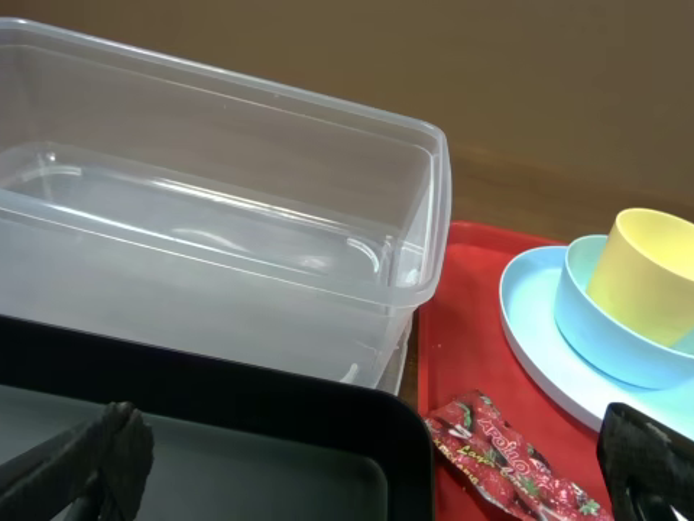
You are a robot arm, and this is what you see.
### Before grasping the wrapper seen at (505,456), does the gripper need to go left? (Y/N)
N

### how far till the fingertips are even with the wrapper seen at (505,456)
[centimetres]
Approx. 10.4 cm.

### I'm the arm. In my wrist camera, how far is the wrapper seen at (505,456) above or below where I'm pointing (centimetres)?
You need 12.6 cm down.

